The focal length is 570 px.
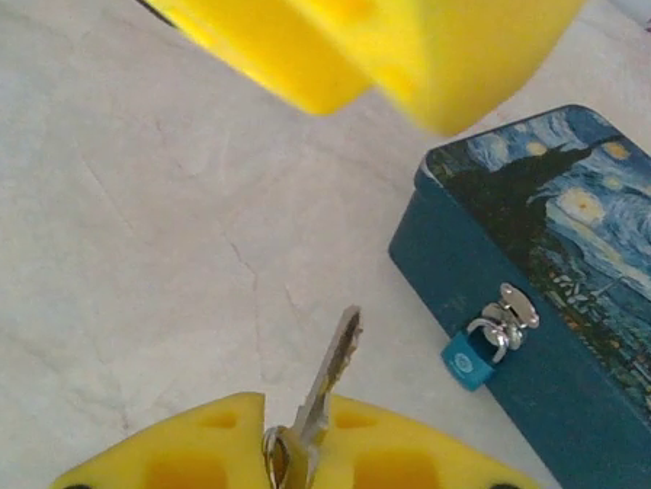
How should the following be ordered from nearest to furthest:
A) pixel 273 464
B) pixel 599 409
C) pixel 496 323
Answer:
pixel 273 464
pixel 599 409
pixel 496 323

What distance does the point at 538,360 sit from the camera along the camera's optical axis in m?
0.262

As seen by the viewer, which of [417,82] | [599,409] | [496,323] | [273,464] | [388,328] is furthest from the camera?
[388,328]

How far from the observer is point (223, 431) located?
0.077m

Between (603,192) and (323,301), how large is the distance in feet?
0.504

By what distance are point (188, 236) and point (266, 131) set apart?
105 millimetres

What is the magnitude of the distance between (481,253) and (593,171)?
0.088m

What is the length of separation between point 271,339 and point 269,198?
0.096 m

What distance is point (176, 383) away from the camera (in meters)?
0.273

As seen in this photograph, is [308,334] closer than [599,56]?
Yes

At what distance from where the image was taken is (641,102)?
493 millimetres

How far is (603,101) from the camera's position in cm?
48.5

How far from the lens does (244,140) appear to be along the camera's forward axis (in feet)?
1.248

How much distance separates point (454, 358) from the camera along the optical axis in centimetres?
29.8

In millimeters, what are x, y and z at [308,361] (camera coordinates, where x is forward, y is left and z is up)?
(294, 9, -59)

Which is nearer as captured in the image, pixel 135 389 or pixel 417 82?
pixel 417 82

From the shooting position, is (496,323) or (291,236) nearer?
(496,323)

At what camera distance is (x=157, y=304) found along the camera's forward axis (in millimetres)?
295

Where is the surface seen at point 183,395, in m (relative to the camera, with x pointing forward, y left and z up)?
(0.270, 0.067, -0.071)

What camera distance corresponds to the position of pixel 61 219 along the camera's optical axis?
1.033 ft

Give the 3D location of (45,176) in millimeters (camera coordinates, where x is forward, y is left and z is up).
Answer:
(331, 169, 41)

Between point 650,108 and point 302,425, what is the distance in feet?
1.682

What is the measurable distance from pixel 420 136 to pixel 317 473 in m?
0.369
